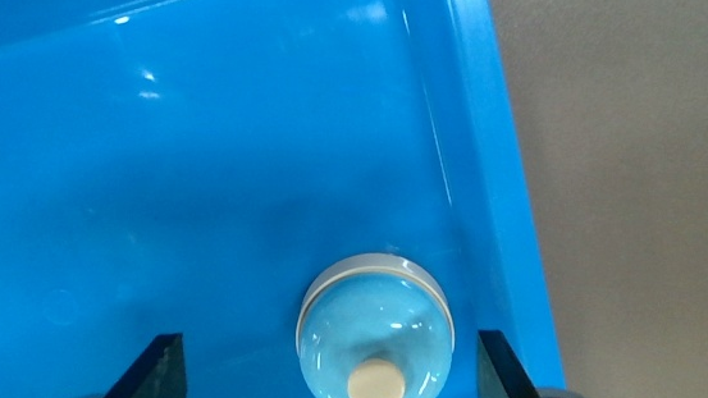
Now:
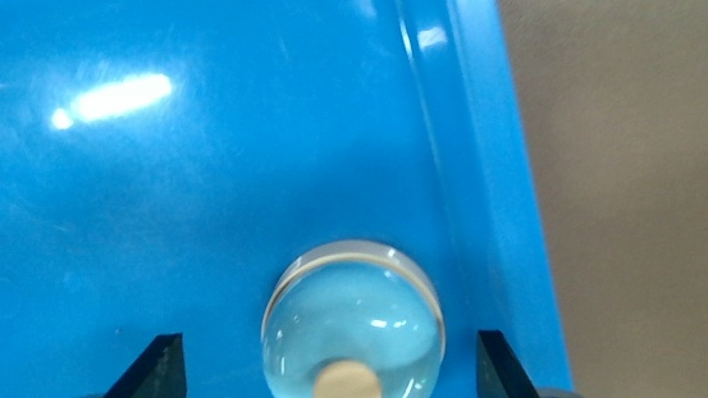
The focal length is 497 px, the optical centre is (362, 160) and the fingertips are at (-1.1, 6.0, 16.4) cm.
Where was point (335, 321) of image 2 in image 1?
[362, 325]
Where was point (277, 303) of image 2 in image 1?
[310, 309]
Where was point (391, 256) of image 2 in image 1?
[405, 266]
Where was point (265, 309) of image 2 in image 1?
[296, 312]
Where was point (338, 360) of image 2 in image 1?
[367, 358]
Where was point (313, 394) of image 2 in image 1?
[346, 387]
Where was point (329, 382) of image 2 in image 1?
[360, 376]
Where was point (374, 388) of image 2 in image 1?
[398, 381]
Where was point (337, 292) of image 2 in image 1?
[363, 300]
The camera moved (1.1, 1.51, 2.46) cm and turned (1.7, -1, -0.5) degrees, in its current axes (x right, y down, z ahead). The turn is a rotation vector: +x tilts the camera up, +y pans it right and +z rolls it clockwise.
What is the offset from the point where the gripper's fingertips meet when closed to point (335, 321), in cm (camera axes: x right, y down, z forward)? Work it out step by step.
Match in image 1: (362, 325)
Lens distortion: small
Corrected for the turn = (362, 325) rotated by (-1.7, 1, 0.5) degrees = (369, 342)
Parallax in x = 369 − 335 = 34 px
Pixels from centre = 369 − 362 = 7 px
Depth = (focal length × move right − pixels from centre × move ahead) ÷ parallax = (497 × 1.1 − 7 × 2.46) ÷ 34 = (546.7 − 17.22) ÷ 34 = 529.48 ÷ 34 = 15.6 cm
Right of the camera = (x − centre x) × depth ÷ focal length = (335 − 362) × 15.6 ÷ 497 = -0.8 cm
Down from the camera = (y − centre y) × depth ÷ focal length = (321 − 160) × 15.6 ÷ 497 = 5.1 cm
From the fingertips = (right, down, depth) − fingertips = (-0.8, 5.1, 15.6) − (-1.1, 6.0, 16.4) = (0.3, -0.9, -0.8) cm
If I closed now, would that point be between the fingertips? yes
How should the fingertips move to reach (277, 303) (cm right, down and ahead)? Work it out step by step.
Match in image 1: (310, 309)
Lens distortion: small
Corrected for the turn = (310, 309) rotated by (-1.7, 1, 0.5) degrees = (317, 325)
Parallax in x = 317 − 277 = 40 px
Pixels from centre = 317 − 362 = -45 px
Depth = (focal length × move right − pixels from centre × move ahead) ÷ parallax = (497 × 1.1 − (-45) × 2.46) ÷ 40 = (546.7 − (-110.7)) ÷ 40 = 657.4 ÷ 40 = 16.4 cm
Right of the camera = (x − centre x) × depth ÷ focal length = (277 − 362) × 16.4 ÷ 497 = -2.8 cm
Down from the camera = (y − centre y) × depth ÷ focal length = (303 − 160) × 16.4 ÷ 497 = 4.7 cm
From the fingertips = (right, down, depth) − fingertips = (-2.8, 4.7, 16.4) − (-1.1, 6.0, 16.4) = (-1.7, -1.3, 0.0) cm
If I closed now, would that point be between the fingertips? maybe
